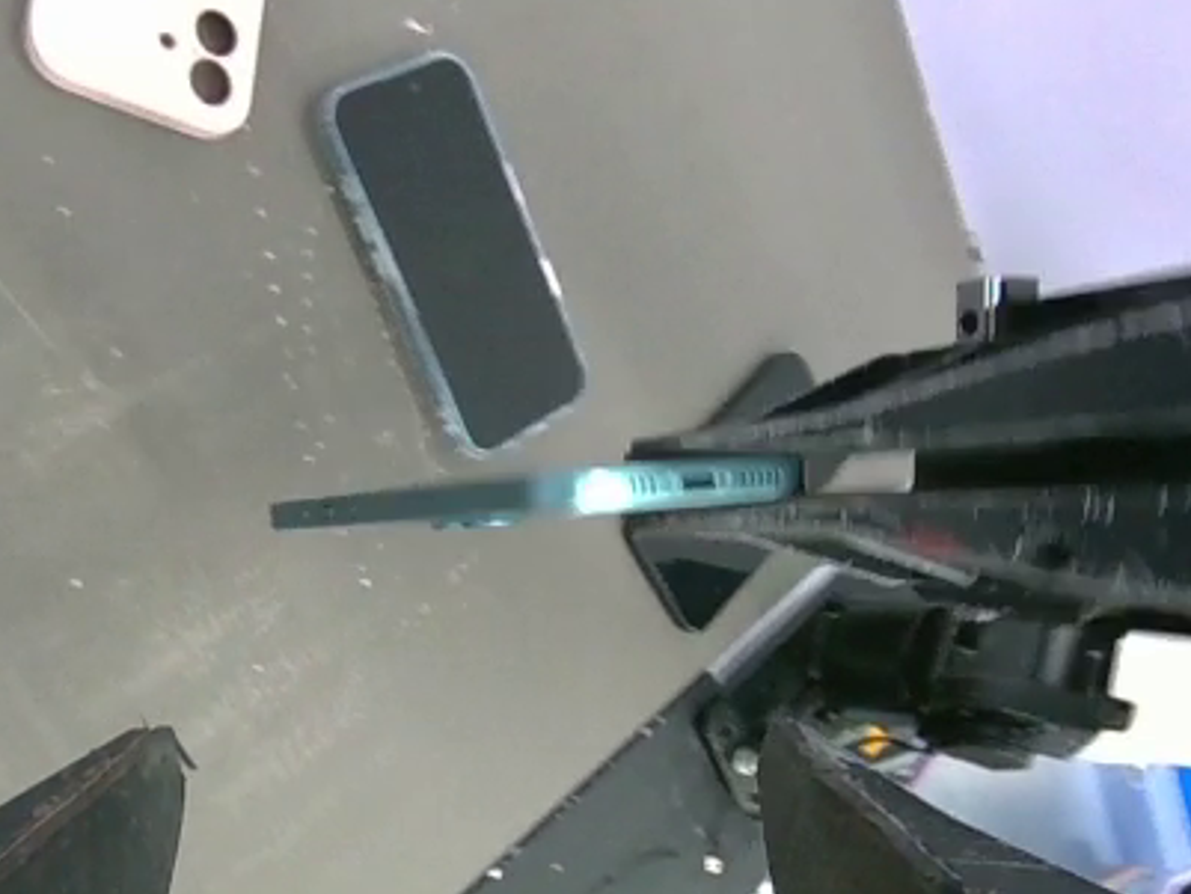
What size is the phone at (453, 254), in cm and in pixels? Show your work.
Actual span ≈ 14.9 cm
Edge pixels: (381, 73), (526, 434)
Apparent span = √((526 − 381)² + (434 − 73)²) = 389 px
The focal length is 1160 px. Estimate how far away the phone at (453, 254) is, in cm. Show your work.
Depth = focal length × actual span ÷ apparent span = 1160 × 14.9 ÷ 389 = 44.4 cm
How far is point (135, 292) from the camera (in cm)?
39.5
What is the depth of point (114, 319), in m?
0.391
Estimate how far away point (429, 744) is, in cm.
46.9
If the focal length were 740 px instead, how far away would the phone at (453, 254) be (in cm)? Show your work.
Depth = focal length × actual span ÷ apparent span = 740 × 14.9 ÷ 389 = 28.3 cm
